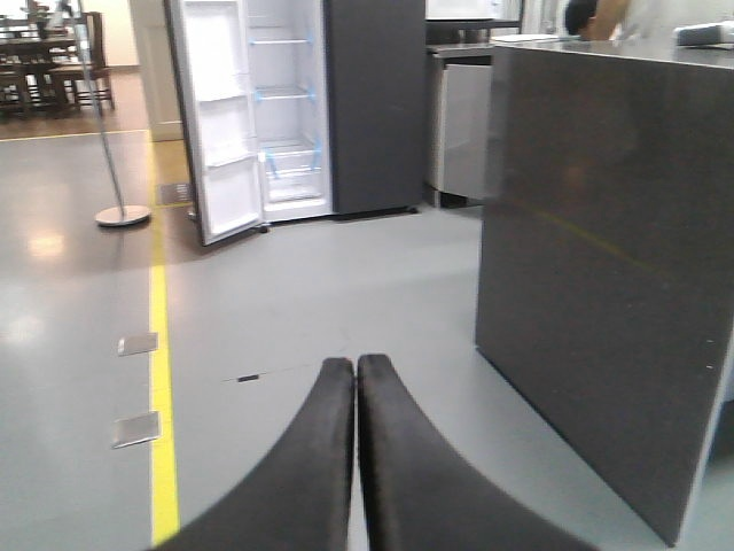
Looking at this photo, what's the depth of the spot at pixel (724, 458)? -> Around 4.3ft.
What's the range from the camera to the spot at pixel (228, 452)? -> Around 4.5ft.
Judging from the image, how far is the spot at pixel (392, 335) from the spot at pixel (302, 164)? -> Around 4.1ft.
Find the real distance, not the image one, between the spot at pixel (473, 351) and the spot at pixel (553, 144). -> Around 2.4ft.
Camera distance of the spot at pixel (392, 335)? -> Around 6.0ft.
